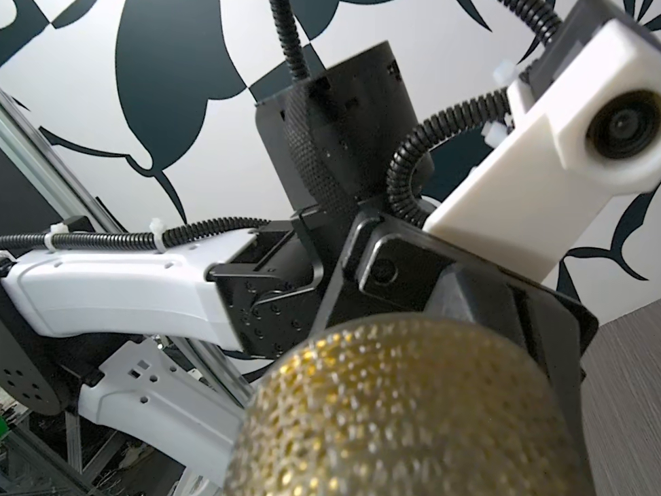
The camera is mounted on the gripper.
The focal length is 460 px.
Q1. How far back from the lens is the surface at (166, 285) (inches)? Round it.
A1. That's 12 in.

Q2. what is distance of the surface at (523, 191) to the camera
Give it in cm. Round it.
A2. Around 13 cm.

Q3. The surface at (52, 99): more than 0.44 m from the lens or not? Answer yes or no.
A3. yes

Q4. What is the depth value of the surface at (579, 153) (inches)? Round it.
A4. It's about 5 in away.

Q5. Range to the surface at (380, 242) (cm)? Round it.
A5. 14 cm.

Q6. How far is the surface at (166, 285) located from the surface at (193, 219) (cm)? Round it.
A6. That's roughly 41 cm.

